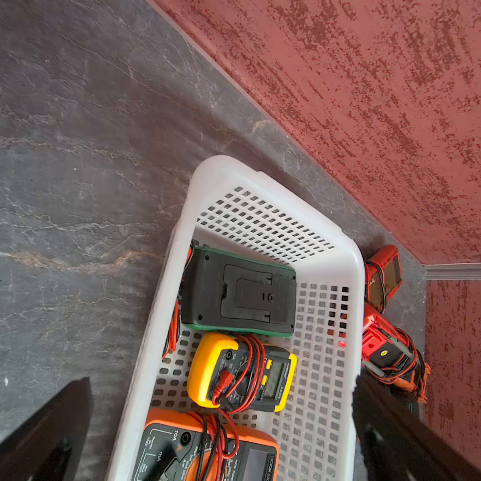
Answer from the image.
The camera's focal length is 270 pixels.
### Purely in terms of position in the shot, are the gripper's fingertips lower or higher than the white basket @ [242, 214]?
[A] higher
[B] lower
B

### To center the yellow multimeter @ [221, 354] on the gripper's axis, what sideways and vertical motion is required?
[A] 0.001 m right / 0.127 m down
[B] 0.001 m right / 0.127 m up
A

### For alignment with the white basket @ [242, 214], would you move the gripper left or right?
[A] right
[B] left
A

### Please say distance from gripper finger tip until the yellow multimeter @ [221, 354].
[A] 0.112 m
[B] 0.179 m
B

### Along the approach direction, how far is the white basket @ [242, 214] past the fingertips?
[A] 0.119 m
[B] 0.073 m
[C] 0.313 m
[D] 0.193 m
D

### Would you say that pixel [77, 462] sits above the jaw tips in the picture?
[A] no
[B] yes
A

